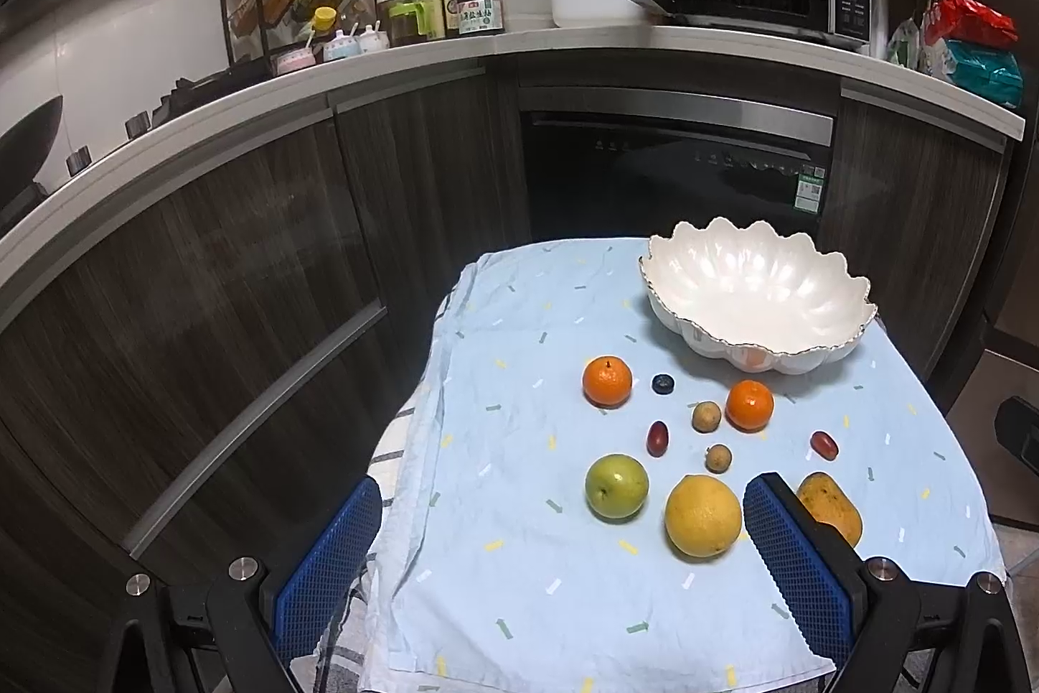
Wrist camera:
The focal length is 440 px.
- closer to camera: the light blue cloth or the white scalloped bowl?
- the light blue cloth
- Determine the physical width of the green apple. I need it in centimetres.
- 4.5 centimeters
